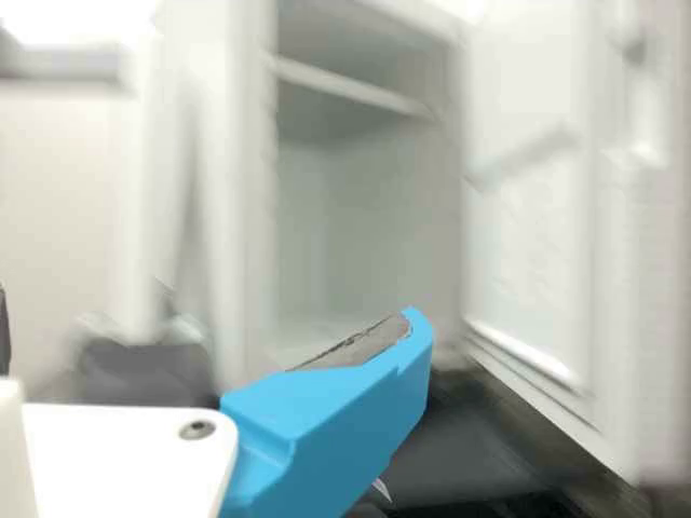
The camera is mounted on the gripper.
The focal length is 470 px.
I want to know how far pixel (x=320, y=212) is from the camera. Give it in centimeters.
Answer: Pixel (x=320, y=212) sits about 77.1cm away.
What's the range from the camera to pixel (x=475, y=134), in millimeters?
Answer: 514mm or so.
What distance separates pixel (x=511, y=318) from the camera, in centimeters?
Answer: Somewhere near 42.4cm.
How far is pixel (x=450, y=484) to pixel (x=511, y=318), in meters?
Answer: The distance is about 0.158m.
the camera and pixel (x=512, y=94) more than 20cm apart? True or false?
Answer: true
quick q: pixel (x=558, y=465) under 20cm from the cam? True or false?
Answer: false
